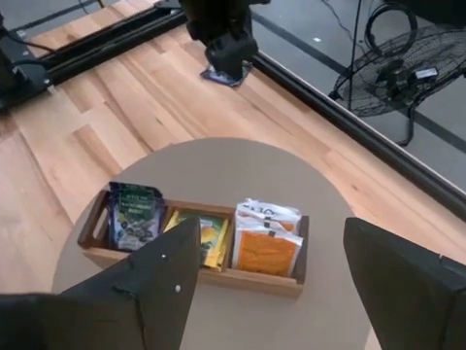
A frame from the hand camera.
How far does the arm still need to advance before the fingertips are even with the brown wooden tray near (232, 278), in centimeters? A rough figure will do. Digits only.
17
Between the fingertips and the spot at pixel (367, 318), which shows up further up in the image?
the fingertips
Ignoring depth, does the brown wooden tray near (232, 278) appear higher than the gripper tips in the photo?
no
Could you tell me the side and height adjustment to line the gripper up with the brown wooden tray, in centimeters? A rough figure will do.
left: 2 and down: 16
